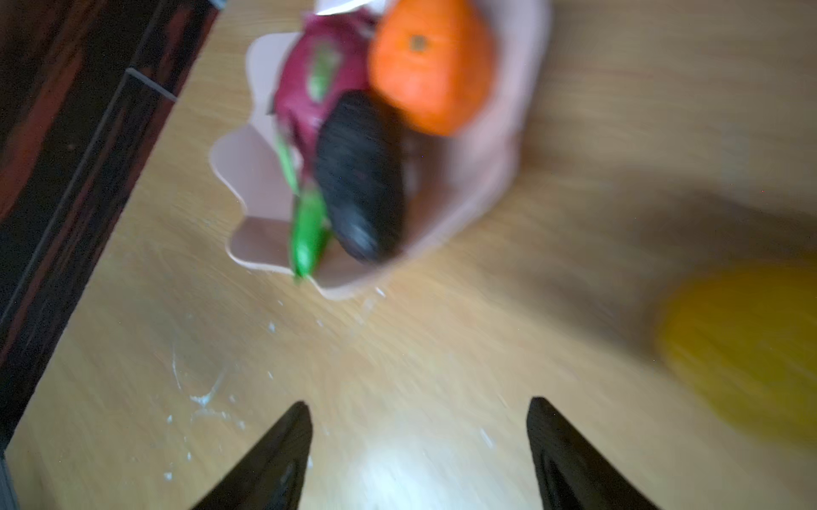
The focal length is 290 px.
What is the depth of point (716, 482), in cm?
13.2
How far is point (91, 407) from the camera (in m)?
0.34
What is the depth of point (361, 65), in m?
0.16
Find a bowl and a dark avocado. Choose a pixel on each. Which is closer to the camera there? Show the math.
Bowl: pixel (461, 171), depth ≈ 18.8 cm
Dark avocado: pixel (358, 162), depth ≈ 13.3 cm
Depths: 13.3 < 18.8
Closer: dark avocado
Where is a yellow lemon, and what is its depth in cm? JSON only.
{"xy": [738, 324], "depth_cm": 10.9}
